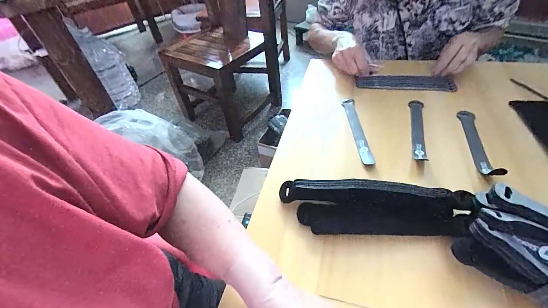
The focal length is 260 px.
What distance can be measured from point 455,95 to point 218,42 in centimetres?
104.7

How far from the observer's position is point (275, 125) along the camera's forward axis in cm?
115.0

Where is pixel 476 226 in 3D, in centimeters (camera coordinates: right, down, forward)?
(21.0, 7.5, 27.1)

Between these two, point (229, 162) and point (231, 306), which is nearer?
point (231, 306)

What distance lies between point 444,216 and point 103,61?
174.2 centimetres

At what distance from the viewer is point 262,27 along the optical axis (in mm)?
1415

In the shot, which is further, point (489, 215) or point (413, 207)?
point (413, 207)

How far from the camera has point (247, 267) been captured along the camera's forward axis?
245 mm

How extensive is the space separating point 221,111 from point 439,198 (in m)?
1.274

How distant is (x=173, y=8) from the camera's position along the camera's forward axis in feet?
6.720

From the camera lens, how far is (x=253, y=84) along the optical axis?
1.929 metres

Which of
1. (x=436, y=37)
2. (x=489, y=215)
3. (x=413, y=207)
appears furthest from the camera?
(x=436, y=37)

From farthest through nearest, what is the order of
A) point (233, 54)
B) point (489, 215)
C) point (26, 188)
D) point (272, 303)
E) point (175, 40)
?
point (175, 40), point (233, 54), point (489, 215), point (272, 303), point (26, 188)

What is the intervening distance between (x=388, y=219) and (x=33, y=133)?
363 mm

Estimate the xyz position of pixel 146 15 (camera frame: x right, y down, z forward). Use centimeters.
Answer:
(-111.0, -121.1, 228.5)

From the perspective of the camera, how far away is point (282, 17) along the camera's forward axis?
1995mm

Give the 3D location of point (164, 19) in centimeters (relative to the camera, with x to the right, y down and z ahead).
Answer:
(-92.0, -112.9, 219.6)

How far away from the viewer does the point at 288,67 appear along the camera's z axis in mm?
1926

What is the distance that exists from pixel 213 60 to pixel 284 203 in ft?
3.104

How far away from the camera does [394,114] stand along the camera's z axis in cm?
61.0

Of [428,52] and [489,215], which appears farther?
[428,52]

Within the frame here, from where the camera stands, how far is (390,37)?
30.23 inches
